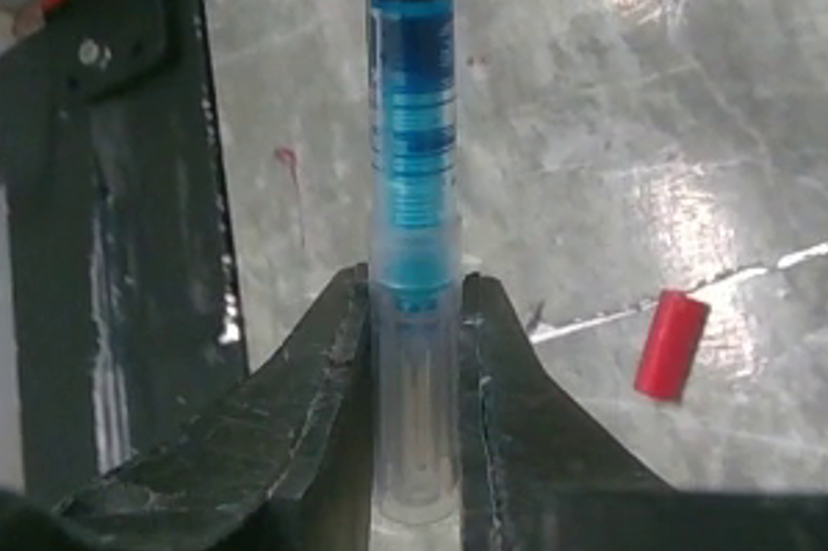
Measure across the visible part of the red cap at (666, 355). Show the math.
True size ≈ 3.2 cm
Edge pixels: (652, 400), (688, 292)
Size in pixels = √((688 - 652)² + (400 - 292)²) = 114 px
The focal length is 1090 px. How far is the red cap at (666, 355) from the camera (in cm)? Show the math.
Depth = focal length · true size / size in pixels = 1090 · 3.2 / 114 = 30.6 cm
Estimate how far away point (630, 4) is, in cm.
34.9
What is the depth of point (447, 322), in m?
0.131
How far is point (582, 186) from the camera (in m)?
0.344
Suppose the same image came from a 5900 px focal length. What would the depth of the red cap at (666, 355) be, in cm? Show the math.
Depth = focal length · true size / size in pixels = 5900 · 3.2 / 114 = 165.6 cm
